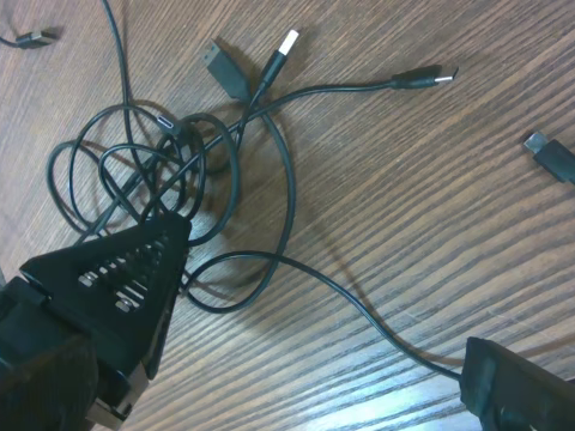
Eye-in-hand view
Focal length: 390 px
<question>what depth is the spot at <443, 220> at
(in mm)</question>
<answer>The distance between the lens and the spot at <443, 220> is 186 mm.</answer>
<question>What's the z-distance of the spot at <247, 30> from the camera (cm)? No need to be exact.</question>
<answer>The spot at <247, 30> is at a depth of 21 cm.</answer>
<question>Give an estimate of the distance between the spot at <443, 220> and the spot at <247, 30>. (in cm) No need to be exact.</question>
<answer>Between the spot at <443, 220> and the spot at <247, 30>, the distance is 14 cm.</answer>
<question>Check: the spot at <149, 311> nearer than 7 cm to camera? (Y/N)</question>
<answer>N</answer>
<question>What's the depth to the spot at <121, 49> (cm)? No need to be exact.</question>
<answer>The spot at <121, 49> is at a depth of 25 cm.</answer>
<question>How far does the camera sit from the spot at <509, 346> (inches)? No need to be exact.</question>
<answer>Measured from the camera, the spot at <509, 346> is 7 in away.</answer>
